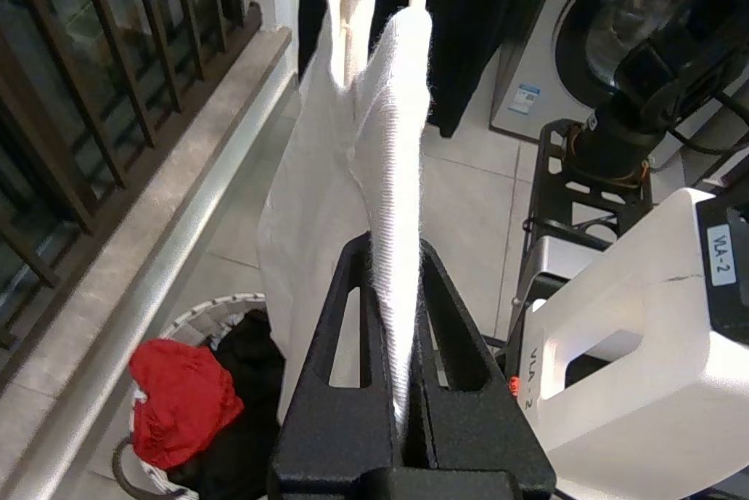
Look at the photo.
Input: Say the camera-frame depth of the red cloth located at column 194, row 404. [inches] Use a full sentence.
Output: From the viewpoint of this photo, the red cloth located at column 194, row 404 is 30.0 in away.
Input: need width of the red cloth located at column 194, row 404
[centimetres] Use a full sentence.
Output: The real width of the red cloth located at column 194, row 404 is roughly 17.4 cm.
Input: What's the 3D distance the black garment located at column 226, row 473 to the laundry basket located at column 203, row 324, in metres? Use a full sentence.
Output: The vector from the black garment located at column 226, row 473 to the laundry basket located at column 203, row 324 has a length of 0.285 m.
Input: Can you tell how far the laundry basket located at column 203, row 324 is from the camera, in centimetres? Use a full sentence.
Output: The laundry basket located at column 203, row 324 has a depth from the camera of 90.2 cm.
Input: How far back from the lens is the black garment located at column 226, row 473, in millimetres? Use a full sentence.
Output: The depth of the black garment located at column 226, row 473 is 732 mm.
